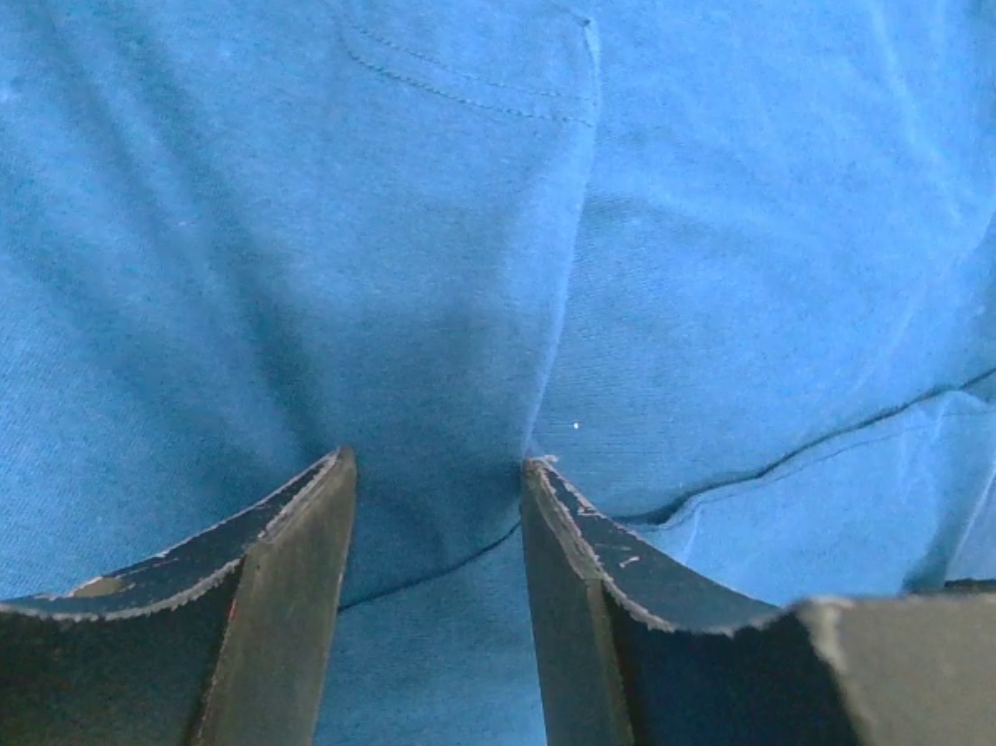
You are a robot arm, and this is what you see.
(1) What's the approach-axis offset to the blue cloth at (658, 241) from the fingertips in metres? Number only.
Solution: 0.065
(2) left/right distance from the fingertips to the blue cloth at (658, 241)
I need it in metres. Number only. Count right as positive.
Solution: 0.060
